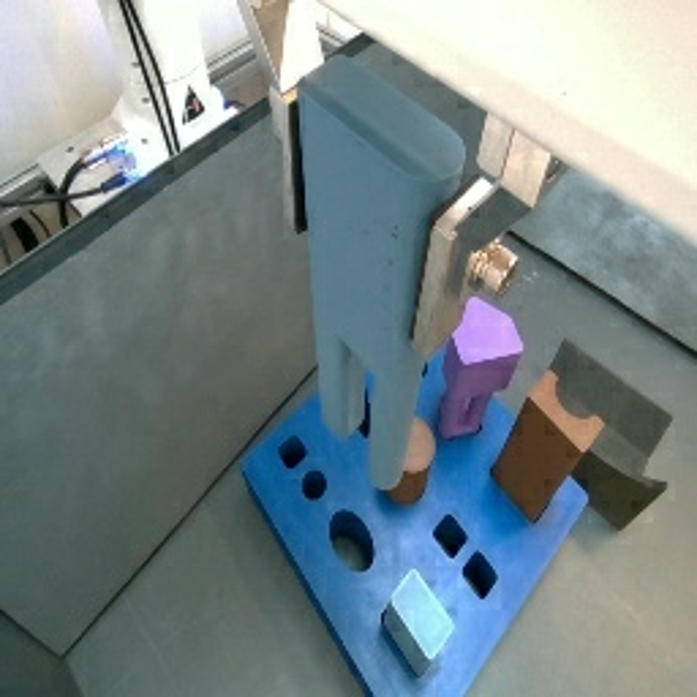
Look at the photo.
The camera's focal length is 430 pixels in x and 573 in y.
Work out how far the spot at pixel (371, 641) is from the camera's viewpoint.
Answer:
32.9 cm.
How far off is the spot at pixel (564, 281) from whoever took this picture?
Answer:
58.0 cm.
From this vantage point, how far off is the spot at pixel (559, 453)?
Answer:
31.1 cm.
Which sits further from the lens, the spot at pixel (268, 423) or the spot at pixel (461, 521)?
Answer:
The spot at pixel (268, 423).
